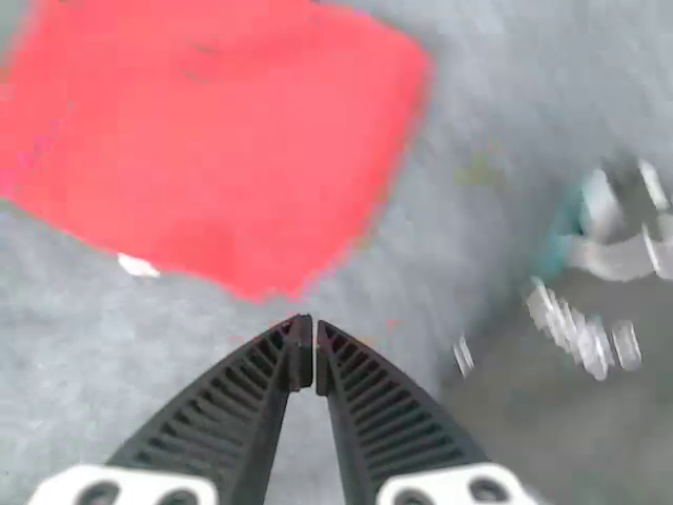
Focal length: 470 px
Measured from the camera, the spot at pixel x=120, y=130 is 24.1 cm away.
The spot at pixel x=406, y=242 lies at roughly 26.6 cm from the camera.
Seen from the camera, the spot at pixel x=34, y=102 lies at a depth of 23.5 cm.
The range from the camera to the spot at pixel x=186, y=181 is 24.9 cm.
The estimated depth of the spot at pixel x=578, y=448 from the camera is 25.1 cm.
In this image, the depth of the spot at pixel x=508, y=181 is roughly 26.6 cm.
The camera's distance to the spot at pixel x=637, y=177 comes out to 27.4 cm.
